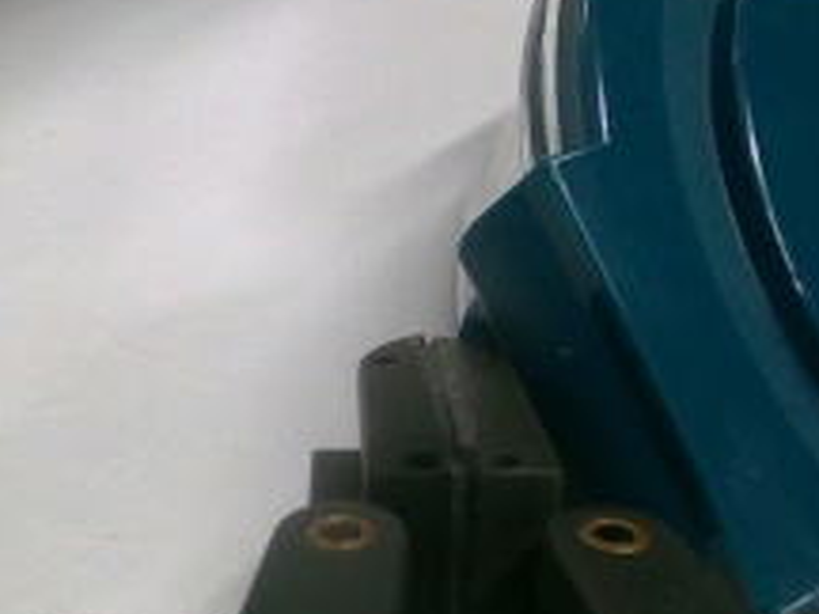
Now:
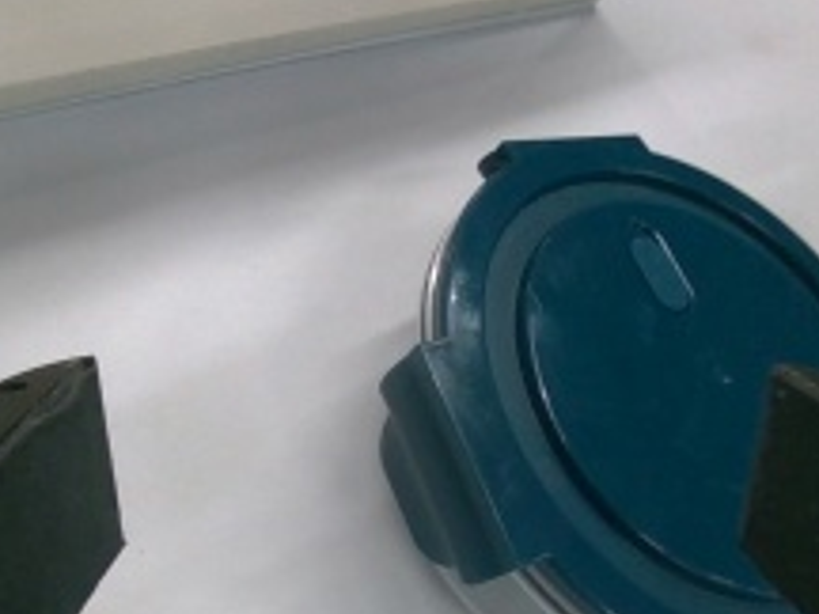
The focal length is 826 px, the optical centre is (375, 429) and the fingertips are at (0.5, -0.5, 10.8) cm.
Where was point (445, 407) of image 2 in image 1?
[608, 290]
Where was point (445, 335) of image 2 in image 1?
[594, 138]
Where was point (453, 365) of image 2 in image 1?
[613, 201]
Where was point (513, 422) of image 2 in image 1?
[733, 309]
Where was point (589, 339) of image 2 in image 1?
out of view
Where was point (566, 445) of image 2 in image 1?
out of view
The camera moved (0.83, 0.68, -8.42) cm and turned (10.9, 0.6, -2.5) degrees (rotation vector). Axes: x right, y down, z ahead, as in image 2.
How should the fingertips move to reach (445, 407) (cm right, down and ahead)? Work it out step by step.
Same point in image 1: (608, 290)
Lens distortion: small
Without the rotation = (608, 290) rotated by (-10.9, -0.6, 2.5) degrees = (598, 458)
Disparity in x = 598 - 445 = 153 px
Pixels from centre = 598 - 375 = 223 px
Depth = (focal length * move right - pixels from centre * move ahead) / disparity = (826 * 0.83 - 223 * (-8.42)) / 153 = (685.58 - (-1877.66)) / 153 = 2563.24 / 153 = 16.8 cm
Right of the camera = (x - centre x) * depth / focal length = (445 - 375) * 16.8 / 826 = 1.4 cm
Down from the camera = (y - centre y) * depth / focal length = (407 - 429) * 16.8 / 826 = -0.4 cm
Offset = (right, down, depth) - fingertips = (1.4, -0.4, 16.8) - (0.5, -0.5, 10.8) = (0.9, 0.1, 6.0) cm
Between the fingers? no
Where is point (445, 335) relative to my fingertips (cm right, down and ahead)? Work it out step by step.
Same point in image 1: (594, 138)
Lens distortion: small
Without the rotation = (594, 138) rotated by (-10.9, -0.6, 2.5) degrees = (584, 315)
Disparity in x = 584 - 445 = 139 px
Pixels from centre = 584 - 375 = 209 px
Depth = (focal length * move right - pixels from centre * move ahead) / disparity = (826 * 0.83 - 209 * (-8.42)) / 139 = (685.58 - (-1759.78)) / 139 = 2445.36 / 139 = 17.6 cm
Right of the camera = (x - centre x) * depth / focal length = (445 - 375) * 17.6 / 826 = 1.5 cm
Down from the camera = (y - centre y) * depth / focal length = (335 - 429) * 17.6 / 826 = -2.0 cm
Offset = (right, down, depth) - fingertips = (1.5, -2.0, 17.6) - (0.5, -0.5, 10.8) = (1.0, -1.5, 6.8) cm
Between the fingers? no
